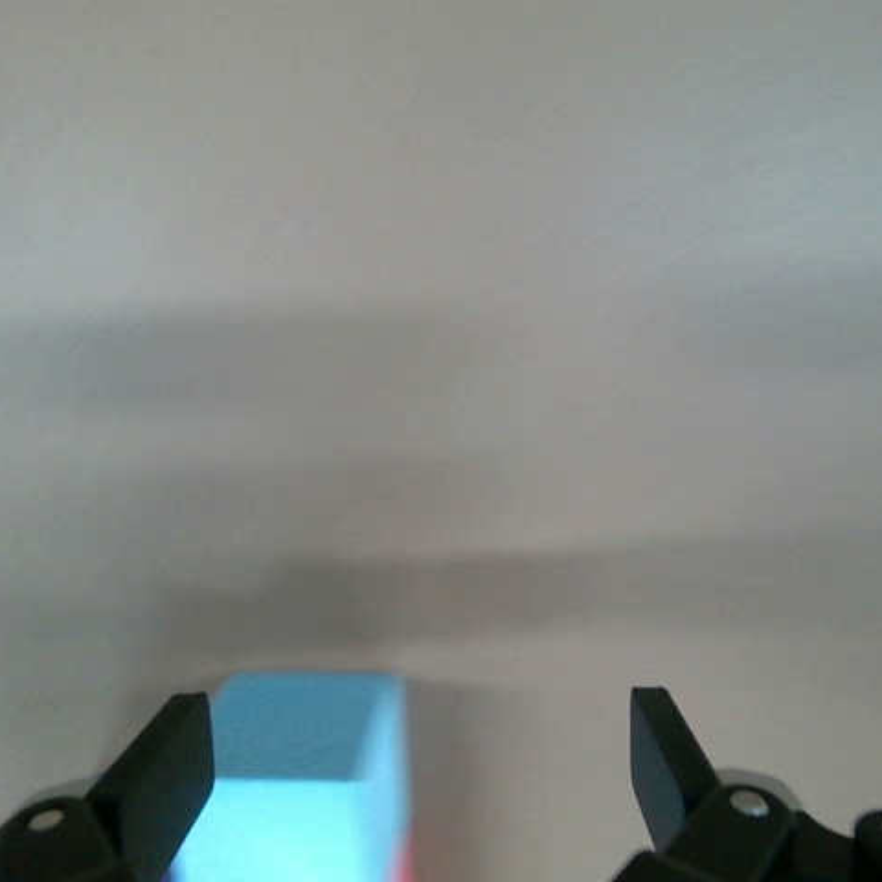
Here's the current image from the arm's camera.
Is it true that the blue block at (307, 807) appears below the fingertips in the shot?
Yes

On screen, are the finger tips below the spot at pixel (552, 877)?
No

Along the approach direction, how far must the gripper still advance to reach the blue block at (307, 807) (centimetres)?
1.5 centimetres

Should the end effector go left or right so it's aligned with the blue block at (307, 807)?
Left

